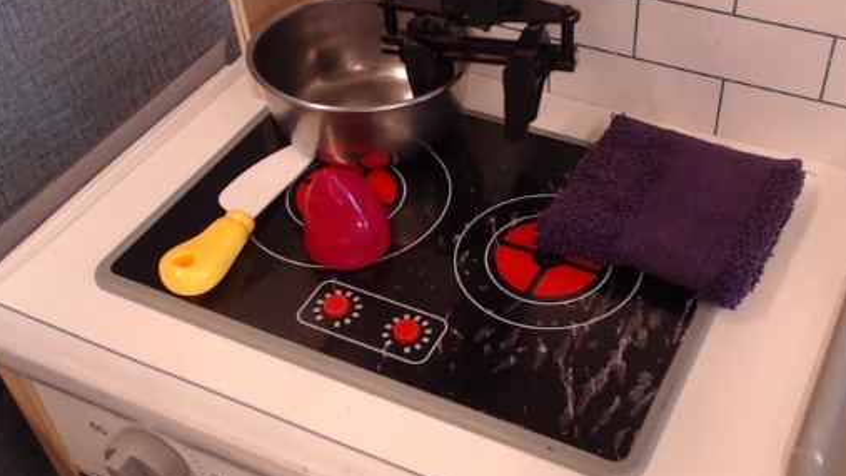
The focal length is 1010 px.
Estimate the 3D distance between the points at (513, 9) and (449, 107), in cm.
7.6
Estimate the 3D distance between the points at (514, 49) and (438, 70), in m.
0.05
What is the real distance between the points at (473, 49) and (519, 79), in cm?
3.0
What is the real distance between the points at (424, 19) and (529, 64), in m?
0.06
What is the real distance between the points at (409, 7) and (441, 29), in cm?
2.5
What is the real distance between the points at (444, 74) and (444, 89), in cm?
0.8
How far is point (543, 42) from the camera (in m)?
0.50
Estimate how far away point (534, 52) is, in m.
0.49
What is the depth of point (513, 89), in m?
0.50
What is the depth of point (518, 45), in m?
0.49
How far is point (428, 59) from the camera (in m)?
0.51
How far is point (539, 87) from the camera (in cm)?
52.6
